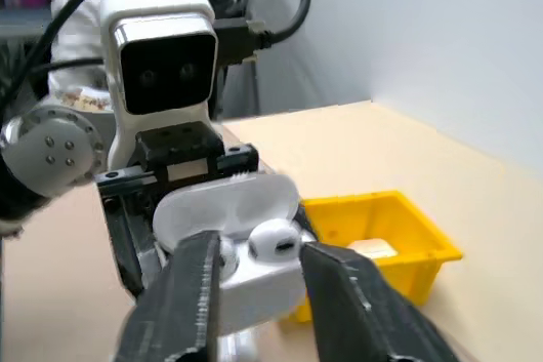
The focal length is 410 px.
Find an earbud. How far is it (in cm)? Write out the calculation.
Location: (275, 241)
Endpoints: (248, 240), (300, 240)
Size in the image = 300 - 248 = 52 px
True size ≈ 1.7 cm
Depth = focal length × true size / size in the image = 410 × 1.7 / 52 = 13.4 cm
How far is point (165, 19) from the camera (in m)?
0.159
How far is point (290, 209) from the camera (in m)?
0.150
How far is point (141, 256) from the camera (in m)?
0.150
